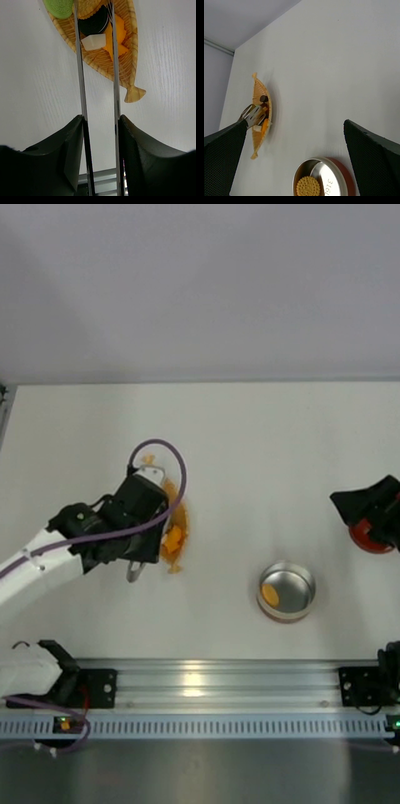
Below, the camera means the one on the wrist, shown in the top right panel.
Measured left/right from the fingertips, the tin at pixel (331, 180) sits 7.0 cm right.
